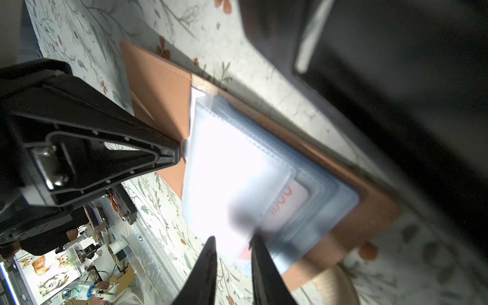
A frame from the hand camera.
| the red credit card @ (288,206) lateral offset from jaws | 1 in to the right |
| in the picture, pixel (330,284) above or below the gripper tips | below |
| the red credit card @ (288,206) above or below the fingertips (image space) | above |
